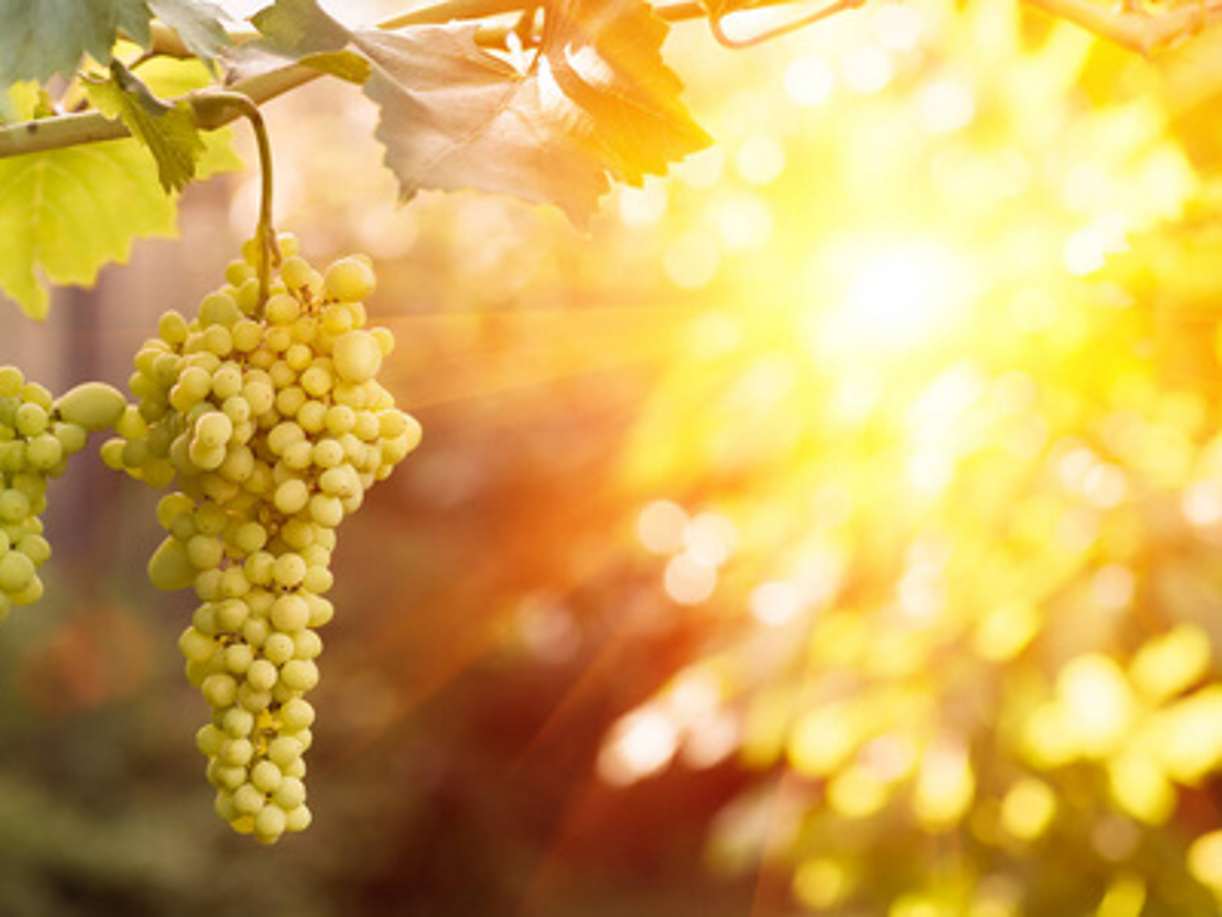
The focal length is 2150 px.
Prompt: How long do you think the small unripe grape bunch seen at (261,499) is? Give it in millimeters. Use a full sentence.
Response: The estimated length of the small unripe grape bunch seen at (261,499) is 182 millimetres.

Prompt: Before I go further, how long is the grape stem seen at (264,181)? Give it in millimeters. Use a full sentence.
Response: The true length of the grape stem seen at (264,181), not its pixel size, is 65 millimetres.

Prompt: From this vantage point, how far off is the small unripe grape bunch seen at (261,499)? Give it in millimeters. Use a full sentence.
Response: The range from the camera to the small unripe grape bunch seen at (261,499) is 668 millimetres.

Prompt: Depth comparison between the grape leaf seen at (50,215) and the grape stem seen at (264,181): which is farther? Use a full sentence.
Response: Of the grape leaf seen at (50,215) and the grape stem seen at (264,181), the one farther from the camera is the grape leaf.

